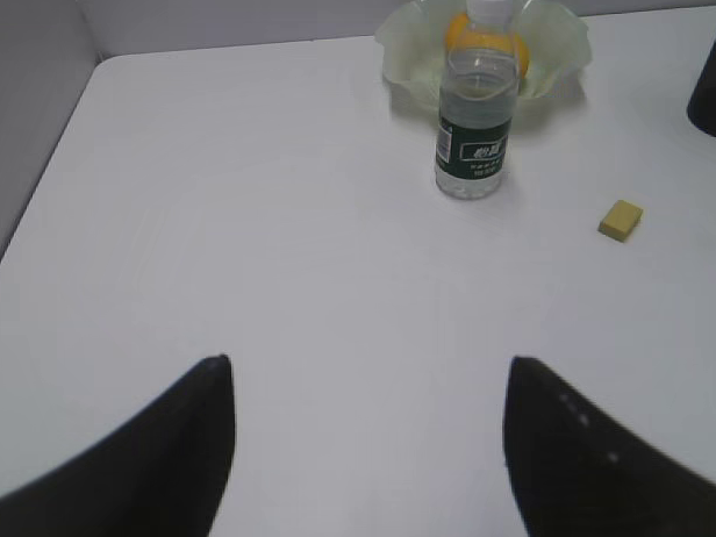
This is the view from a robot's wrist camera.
How far would I have to move to get from the bottle at (477,104) to the spot at pixel (11,88) in a straight line? Answer in mm. Leave out the unit.
405
From the camera's point of view, is the bottle at (477,104) or the spot at pixel (167,406) farther away?
bottle at (477,104)
the depth at the spot at pixel (608,295)? Answer in mm. Leave out the unit.
422
hey which is further back, the spot at pixel (255,281) or the spot at pixel (417,515)
spot at pixel (255,281)
distance from camera to the spot at pixel (11,88)? Answer in mm. Leave out the unit.
502
closer one? the spot at pixel (399,78) / the spot at pixel (560,385)
spot at pixel (560,385)
Length of the straight line joining the spot at pixel (167,406) and the spot at pixel (417,515)? Answer in mm. Leave out the unit.
273
